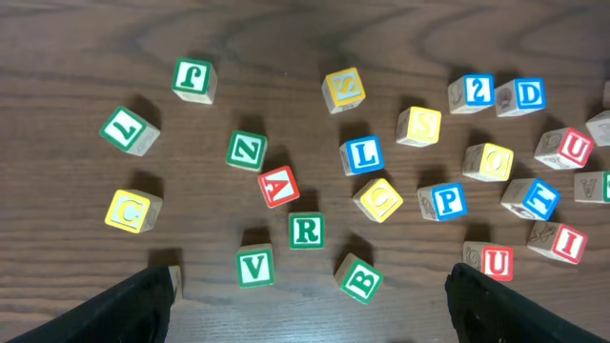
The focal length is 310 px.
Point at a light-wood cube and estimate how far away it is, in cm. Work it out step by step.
Pixel: (556, 241)
Edges: (551, 258), (563, 224)
Span in pixels = sqrt((563 - 551)**2 + (258 - 224)**2) = 36 px
Physical span ~ 3.4 cm
Depth = focal length * physical span / span in pixels = 310 * 3.4 / 36 = 29.3 cm
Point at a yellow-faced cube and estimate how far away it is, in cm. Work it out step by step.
Pixel: (377, 199)
Edges: (364, 212), (392, 187)
Span in pixels = sqrt((392 - 364)**2 + (212 - 187)**2) = 38 px
Physical span ~ 3.3 cm
Depth = focal length * physical span / span in pixels = 310 * 3.3 / 38 = 26.9 cm
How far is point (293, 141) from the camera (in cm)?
30.2
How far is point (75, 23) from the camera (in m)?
0.29
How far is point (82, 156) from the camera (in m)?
0.28
